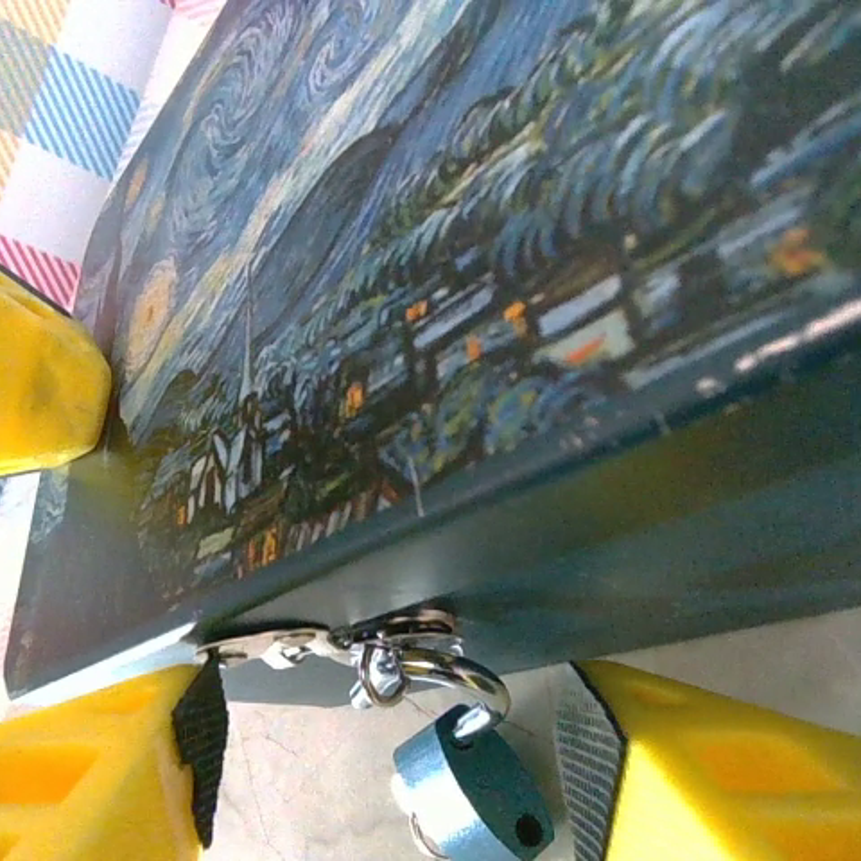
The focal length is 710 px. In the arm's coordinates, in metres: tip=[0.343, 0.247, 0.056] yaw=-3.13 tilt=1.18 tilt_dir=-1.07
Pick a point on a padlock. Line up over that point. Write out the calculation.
Padlock: at (467, 811)
Going straight down, the gripper lands at: (386, 698)
Error right in the image ≈ -0.011 m (measured parallel to the ground, though from here the point appears right of the landing spot)
Error up in the image ≈ -0.014 m
Image right, in the arm's axes = (cos(yaw), sin(yaw)) = (cos(-3.13), sin(-3.13)) = (-1.000, -0.012)
Image up, in the arm's axes = (-sin(yaw), cos(yaw)) = (0.012, -1.000)
Move = error right * image right + error up * image up = -0.011 * (-1.000, -0.012) + (-0.014) * (0.012, -1.000) = (0.011, 0.014) m
Goal = tip + move = (0.343, 0.247) + (0.011, 0.014) = (0.354, 0.261) m
Length of the move = sqrt(0.011^2 + 0.014^2) = 0.018 m
Lined up before the move (within 0.02 m)? 0.018 < 0.02, so yes
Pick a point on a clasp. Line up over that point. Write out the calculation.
Clasp: at (348, 646)
Going straight down, the gripper lands at: (386, 698)
Error right in the image ≈ 0.003 m
Error up in the image ≈ 0.005 m
Image right, in the arm's axes = (cos(yaw), sin(yaw)) = (cos(-3.13), sin(-3.13)) = (-1.000, -0.012)
Image up, in the arm's axes = (-sin(yaw), cos(yaw)) = (0.012, -1.000)
Move = error right * image right + error up * image up = 0.003 * (-1.000, -0.012) + 0.005 * (0.012, -1.000) = (-0.003, -0.005) m
Goal = tip + move = (0.343, 0.247) + (-0.003, -0.005) = (0.340, 0.242) m
Length of the move = sqrt((-0.003)^2 + (-0.005)^2) = 0.006 m
Lined up before the move (within 0.02 m)? 0.006 < 0.02, so yes
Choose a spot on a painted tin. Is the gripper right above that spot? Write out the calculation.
Painted tin: at (564, 305)
Going straight down, the gripper lands at: (386, 698)
Error right in the image ≈ 0.054 m
Error up in the image ≈ 0.016 m
Image right, in the arm's axes = (cos(yaw), sin(yaw)) = (cos(-3.13), sin(-3.13)) = (-1.000, -0.012)
Image up, in the arm's axes = (-sin(yaw), cos(yaw)) = (0.012, -1.000)
Move = error right * image right + error up * image up = 0.054 * (-1.000, -0.012) + 0.016 * (0.012, -1.000) = (-0.054, -0.017) m
Goal = tip + move = (0.343, 0.247) + (-0.054, -0.017) = (0.289, 0.230) m
Length of the move = sqrt((-0.054)^2 + (-0.017)^2) = 0.057 m
Lined up (within 0.02 m)? 0.057 >= 0.02, so no
